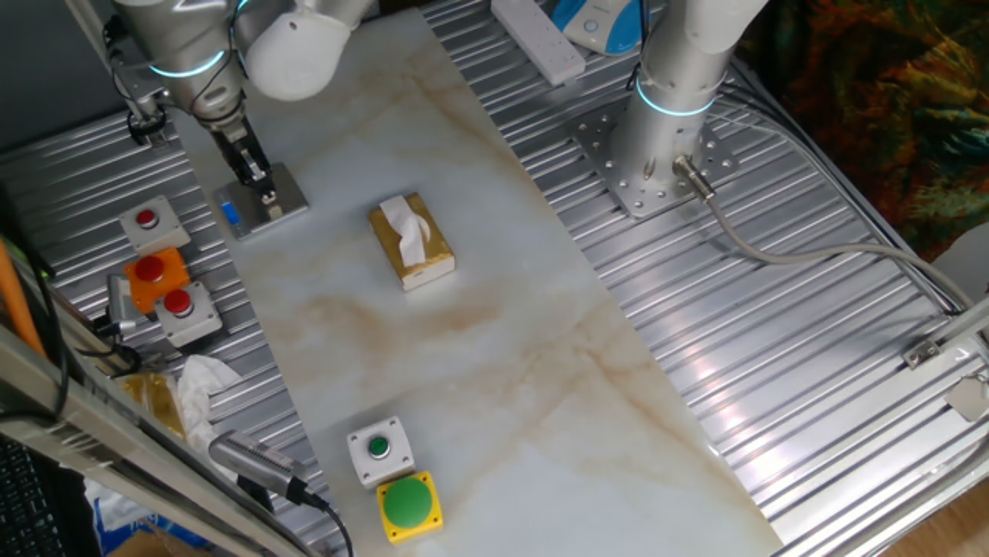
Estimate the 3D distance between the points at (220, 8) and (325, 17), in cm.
13.2
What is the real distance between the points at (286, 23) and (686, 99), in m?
0.592
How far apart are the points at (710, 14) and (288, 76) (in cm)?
52.5
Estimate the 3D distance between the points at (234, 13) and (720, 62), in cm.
64.4
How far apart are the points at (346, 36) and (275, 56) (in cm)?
7.9
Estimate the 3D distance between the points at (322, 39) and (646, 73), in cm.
51.2
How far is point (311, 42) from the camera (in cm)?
74.7
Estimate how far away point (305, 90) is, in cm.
79.8
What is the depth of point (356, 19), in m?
0.753
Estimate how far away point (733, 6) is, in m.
0.899
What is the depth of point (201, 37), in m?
0.821
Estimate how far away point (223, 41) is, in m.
0.873
